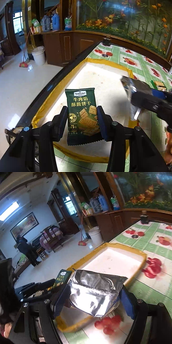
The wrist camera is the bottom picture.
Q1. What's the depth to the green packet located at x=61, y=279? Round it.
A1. roughly 0.18 metres

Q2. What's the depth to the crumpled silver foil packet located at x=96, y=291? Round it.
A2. roughly 0.10 metres

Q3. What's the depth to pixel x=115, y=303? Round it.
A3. roughly 0.09 metres

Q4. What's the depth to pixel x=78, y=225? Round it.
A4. roughly 3.75 metres

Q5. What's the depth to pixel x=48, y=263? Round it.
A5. roughly 2.51 metres

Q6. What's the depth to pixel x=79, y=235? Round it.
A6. roughly 3.21 metres

